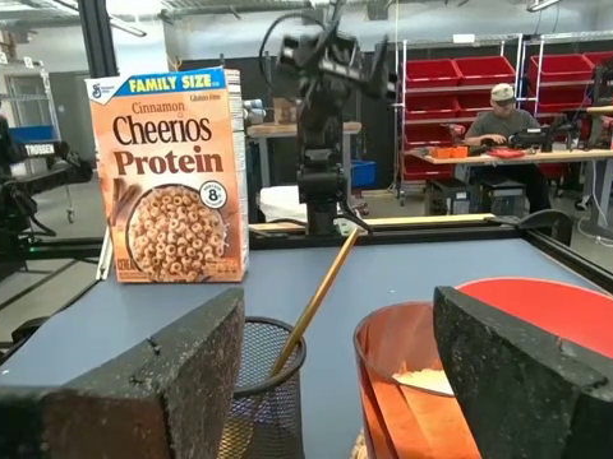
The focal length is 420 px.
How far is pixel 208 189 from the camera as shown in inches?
22.77

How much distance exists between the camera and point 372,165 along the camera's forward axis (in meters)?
4.011

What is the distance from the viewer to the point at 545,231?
2.414ft

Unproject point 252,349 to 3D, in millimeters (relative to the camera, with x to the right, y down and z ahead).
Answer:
(-40, 89, 301)

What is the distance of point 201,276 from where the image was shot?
0.610 metres

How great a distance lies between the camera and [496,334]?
0.251 feet

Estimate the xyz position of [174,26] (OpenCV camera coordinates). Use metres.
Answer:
(-1.544, -2.374, 4.737)

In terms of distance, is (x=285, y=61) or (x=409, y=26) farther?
(x=409, y=26)

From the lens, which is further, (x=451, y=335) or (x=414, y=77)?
(x=414, y=77)

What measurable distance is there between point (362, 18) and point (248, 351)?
16.137ft

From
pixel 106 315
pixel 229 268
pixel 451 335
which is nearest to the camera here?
pixel 451 335

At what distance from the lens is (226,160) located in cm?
56.7

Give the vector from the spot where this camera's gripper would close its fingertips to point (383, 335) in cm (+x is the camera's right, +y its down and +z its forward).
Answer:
(3.9, 4.7, 14.5)

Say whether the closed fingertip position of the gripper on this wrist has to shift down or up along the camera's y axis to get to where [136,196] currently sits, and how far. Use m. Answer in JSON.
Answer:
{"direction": "up", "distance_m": 0.066}

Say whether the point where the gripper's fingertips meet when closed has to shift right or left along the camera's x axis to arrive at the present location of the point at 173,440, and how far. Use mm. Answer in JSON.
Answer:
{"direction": "left", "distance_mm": 28}

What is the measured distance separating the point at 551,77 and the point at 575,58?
0.295 metres

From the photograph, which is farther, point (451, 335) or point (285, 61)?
point (285, 61)

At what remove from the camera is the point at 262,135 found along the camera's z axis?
8.854ft

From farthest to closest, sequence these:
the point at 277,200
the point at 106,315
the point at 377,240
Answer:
1. the point at 277,200
2. the point at 377,240
3. the point at 106,315

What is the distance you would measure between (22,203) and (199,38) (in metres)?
4.606

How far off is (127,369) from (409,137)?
4.388 m

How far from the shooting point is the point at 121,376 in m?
0.060

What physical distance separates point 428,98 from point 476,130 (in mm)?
1084

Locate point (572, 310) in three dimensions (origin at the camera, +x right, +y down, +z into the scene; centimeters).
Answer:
(23.1, 7.0, 35.8)

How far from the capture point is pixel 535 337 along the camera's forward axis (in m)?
0.075

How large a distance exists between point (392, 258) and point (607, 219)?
3742 mm

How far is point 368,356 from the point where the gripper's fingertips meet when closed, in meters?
0.146
